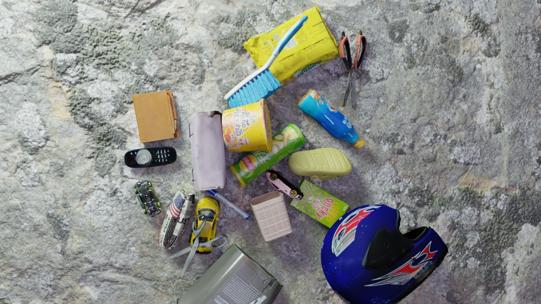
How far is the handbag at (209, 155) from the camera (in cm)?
100.4
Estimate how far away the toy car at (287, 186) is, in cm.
107.1
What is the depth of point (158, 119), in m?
1.021
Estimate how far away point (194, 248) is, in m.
1.023
